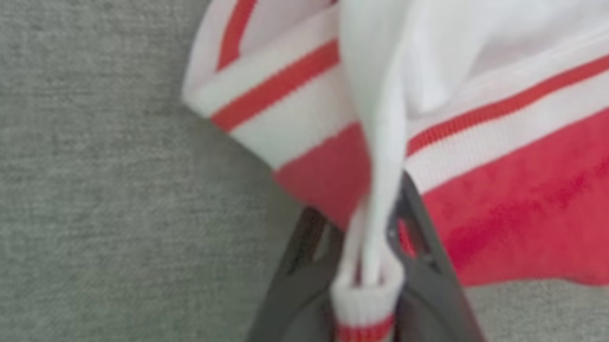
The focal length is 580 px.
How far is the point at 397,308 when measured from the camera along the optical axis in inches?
3.00

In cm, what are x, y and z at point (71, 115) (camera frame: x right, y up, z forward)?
(-4.2, 1.0, 10.7)

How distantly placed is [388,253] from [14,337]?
0.237 ft

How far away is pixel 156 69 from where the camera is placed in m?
0.11

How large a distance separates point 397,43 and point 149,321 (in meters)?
0.07

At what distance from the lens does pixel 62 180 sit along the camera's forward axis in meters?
0.11

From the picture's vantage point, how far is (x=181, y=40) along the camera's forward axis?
11.1 cm

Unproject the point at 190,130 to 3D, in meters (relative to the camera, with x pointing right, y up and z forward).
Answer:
(-0.022, 0.008, 0.112)

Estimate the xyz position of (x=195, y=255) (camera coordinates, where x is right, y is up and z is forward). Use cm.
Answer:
(-2.1, -1.6, 11.5)

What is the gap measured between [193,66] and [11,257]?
0.05 metres

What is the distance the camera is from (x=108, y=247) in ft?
0.36

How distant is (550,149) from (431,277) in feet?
0.19

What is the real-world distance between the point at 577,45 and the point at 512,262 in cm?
4.6

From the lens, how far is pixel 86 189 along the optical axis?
0.11m

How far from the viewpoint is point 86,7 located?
0.349 ft

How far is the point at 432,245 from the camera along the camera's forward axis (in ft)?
0.27

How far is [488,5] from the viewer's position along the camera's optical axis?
9.2 cm
